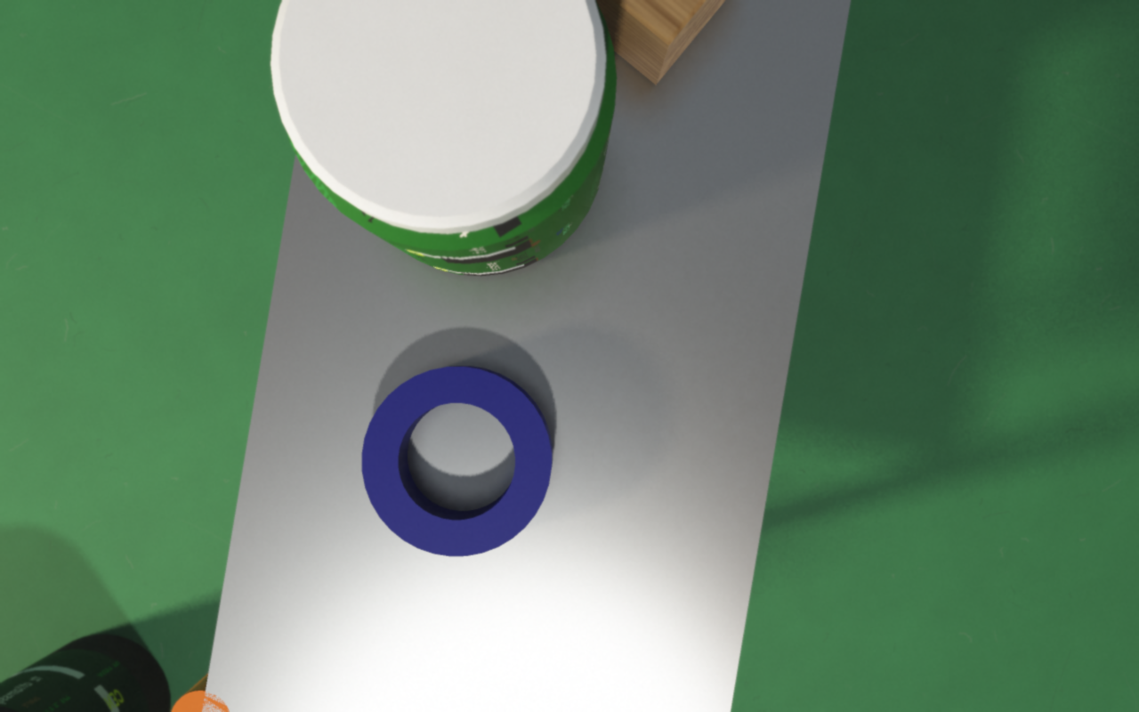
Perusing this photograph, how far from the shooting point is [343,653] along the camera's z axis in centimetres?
34.6

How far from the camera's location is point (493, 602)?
34.6 centimetres

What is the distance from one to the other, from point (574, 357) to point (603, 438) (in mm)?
25

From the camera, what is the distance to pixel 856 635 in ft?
2.53

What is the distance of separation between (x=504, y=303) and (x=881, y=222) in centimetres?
48.4

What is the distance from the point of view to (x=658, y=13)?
0.980 feet

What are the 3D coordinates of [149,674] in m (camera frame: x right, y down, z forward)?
(-0.264, 0.200, 0.752)

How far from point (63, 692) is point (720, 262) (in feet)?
1.63

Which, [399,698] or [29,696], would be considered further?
[29,696]

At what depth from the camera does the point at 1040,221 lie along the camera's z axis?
0.77 m

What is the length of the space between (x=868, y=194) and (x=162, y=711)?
55.7cm

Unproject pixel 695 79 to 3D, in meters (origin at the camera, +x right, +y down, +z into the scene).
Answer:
(0.036, -0.080, 0.345)

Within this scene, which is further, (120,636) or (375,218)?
(120,636)

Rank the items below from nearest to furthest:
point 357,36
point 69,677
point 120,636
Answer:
point 357,36
point 69,677
point 120,636

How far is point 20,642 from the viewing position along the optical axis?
0.77 m

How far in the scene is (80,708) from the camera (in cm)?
65.7

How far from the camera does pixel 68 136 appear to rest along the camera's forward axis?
0.77 metres
